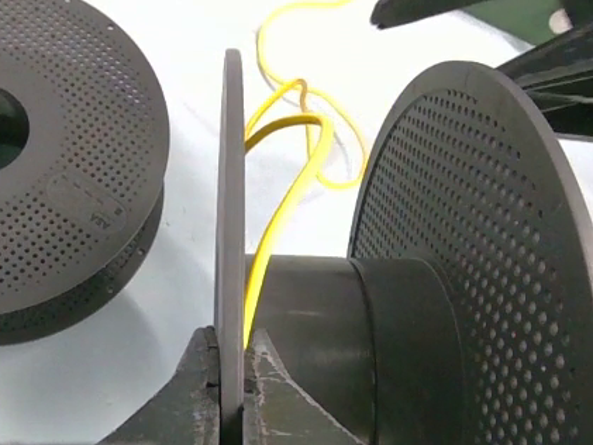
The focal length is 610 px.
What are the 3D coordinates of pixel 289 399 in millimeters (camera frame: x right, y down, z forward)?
(-1, 28, 95)

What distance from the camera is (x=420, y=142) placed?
0.18 metres

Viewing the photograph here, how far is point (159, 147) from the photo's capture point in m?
0.32

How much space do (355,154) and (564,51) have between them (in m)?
0.23

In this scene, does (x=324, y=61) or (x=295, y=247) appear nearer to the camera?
(x=295, y=247)

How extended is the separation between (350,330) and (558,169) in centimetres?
6.6

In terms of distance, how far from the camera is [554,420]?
11.5 centimetres

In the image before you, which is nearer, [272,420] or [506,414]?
[272,420]

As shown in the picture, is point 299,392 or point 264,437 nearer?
point 264,437

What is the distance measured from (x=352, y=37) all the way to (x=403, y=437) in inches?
14.46

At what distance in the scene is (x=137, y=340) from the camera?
0.34 meters

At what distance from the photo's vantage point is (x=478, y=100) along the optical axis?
0.15 meters

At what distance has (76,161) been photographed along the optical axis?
0.30m

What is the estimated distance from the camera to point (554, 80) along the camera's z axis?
8.26 inches

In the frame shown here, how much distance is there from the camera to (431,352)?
155 millimetres

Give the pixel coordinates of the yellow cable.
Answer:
[282, 209]

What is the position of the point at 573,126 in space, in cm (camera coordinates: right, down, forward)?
(10.3, -3.5, 23.9)

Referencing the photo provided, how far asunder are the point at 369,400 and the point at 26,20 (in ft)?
0.94
